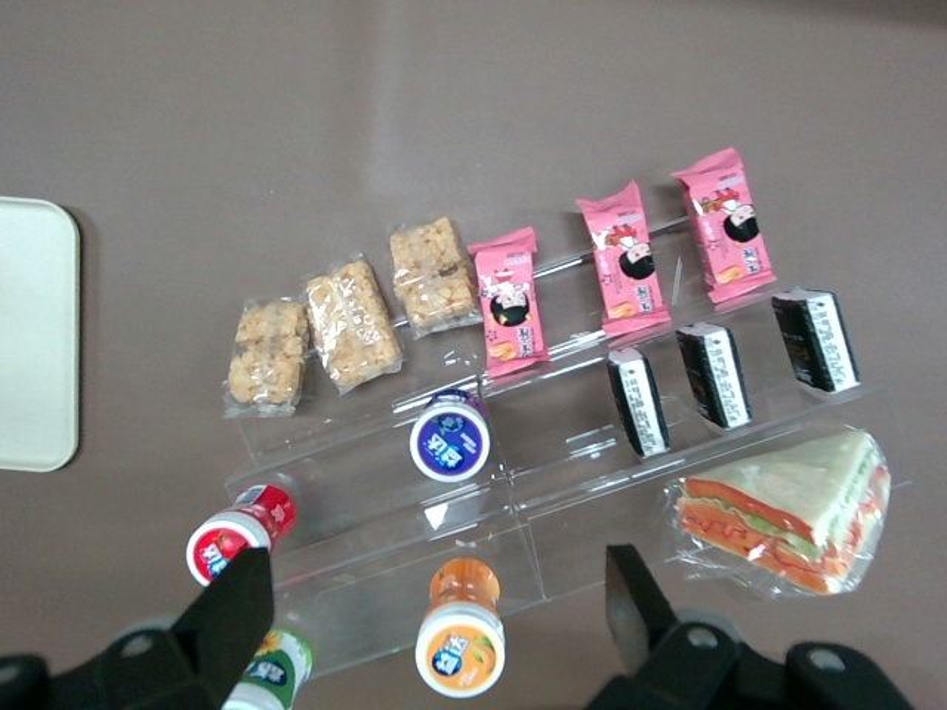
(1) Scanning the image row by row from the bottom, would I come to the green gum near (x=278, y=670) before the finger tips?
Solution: yes
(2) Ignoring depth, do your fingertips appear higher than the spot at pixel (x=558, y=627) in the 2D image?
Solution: yes
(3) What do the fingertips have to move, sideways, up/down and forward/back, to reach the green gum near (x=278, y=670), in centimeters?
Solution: left 13.5, down 20.2, forward 22.3
